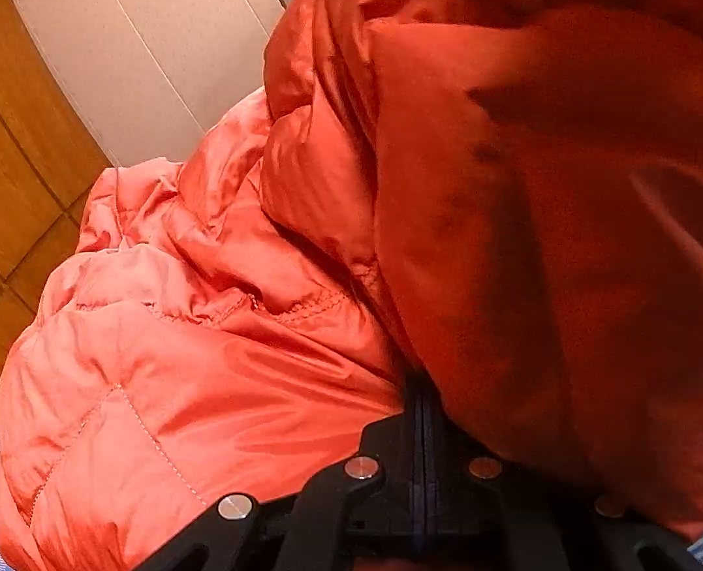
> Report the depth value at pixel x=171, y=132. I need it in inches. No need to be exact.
52 inches.
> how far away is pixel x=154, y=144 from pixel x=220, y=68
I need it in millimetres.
387 millimetres.
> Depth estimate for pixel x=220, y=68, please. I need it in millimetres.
1201 millimetres.
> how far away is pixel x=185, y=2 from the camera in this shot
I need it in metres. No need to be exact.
1.03 metres.
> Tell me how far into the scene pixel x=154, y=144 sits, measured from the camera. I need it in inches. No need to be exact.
53 inches.
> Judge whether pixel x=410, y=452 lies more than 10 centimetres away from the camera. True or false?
False.
